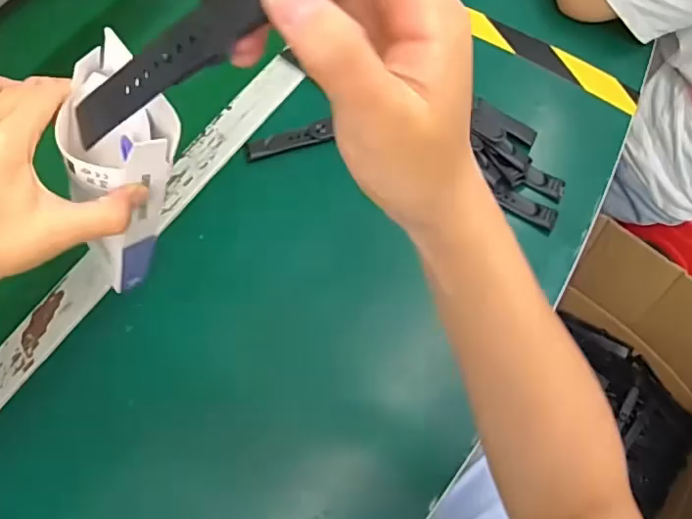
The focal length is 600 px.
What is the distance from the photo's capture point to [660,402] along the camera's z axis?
0.955 metres

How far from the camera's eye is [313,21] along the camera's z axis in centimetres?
16.0

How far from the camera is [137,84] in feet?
0.693

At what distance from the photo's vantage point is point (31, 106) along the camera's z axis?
259 mm

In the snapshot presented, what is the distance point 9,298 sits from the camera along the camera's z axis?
447mm

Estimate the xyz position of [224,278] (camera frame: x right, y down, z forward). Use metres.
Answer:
(-0.096, 0.015, 0.472)

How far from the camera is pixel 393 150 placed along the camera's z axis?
18.4 cm

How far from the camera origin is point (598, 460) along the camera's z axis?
270mm

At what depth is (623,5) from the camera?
1.823 feet

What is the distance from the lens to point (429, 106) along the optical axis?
18.1cm
